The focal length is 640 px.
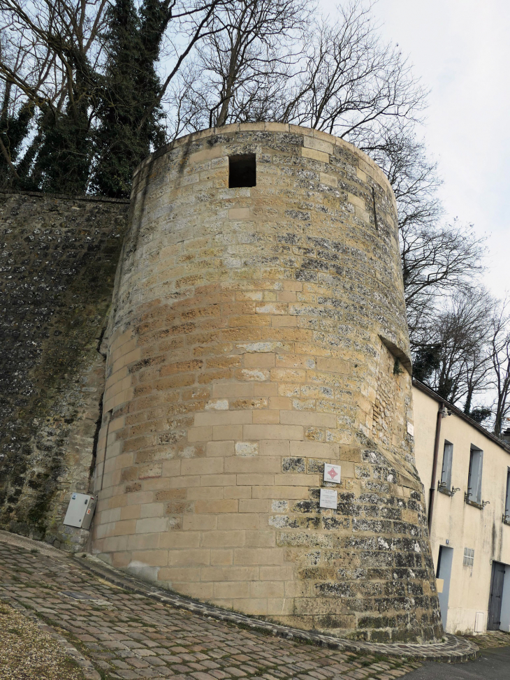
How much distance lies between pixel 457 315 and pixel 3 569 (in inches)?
792

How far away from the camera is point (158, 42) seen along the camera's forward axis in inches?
635

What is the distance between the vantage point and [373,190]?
27.2 feet

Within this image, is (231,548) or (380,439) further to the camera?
(380,439)

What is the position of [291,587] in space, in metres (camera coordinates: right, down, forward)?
(0.34, 2.27, 5.90)

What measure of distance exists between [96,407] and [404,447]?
4.05 meters

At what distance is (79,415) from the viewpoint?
8594 mm

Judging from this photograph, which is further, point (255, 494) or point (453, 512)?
point (453, 512)

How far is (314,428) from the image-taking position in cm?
657

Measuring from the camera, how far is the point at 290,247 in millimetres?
7211

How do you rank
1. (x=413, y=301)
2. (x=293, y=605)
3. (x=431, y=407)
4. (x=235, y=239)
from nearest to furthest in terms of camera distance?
(x=293, y=605)
(x=235, y=239)
(x=431, y=407)
(x=413, y=301)

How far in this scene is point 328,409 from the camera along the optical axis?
22.0 feet

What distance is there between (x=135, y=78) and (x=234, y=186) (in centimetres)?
930

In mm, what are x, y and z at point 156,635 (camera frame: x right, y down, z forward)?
(-715, 2138, 4652)

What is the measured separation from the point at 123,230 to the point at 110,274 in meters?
0.95

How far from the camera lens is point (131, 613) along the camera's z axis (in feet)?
16.7

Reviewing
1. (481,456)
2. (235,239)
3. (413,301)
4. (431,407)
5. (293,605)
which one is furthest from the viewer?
(413,301)

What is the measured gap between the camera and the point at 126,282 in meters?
8.17

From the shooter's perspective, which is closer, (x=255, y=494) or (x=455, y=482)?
(x=255, y=494)

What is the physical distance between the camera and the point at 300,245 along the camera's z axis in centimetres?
725

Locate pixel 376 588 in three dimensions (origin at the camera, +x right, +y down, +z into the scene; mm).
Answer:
(1174, 2394, 6191)

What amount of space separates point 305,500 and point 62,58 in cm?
1187

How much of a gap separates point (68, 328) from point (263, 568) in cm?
516
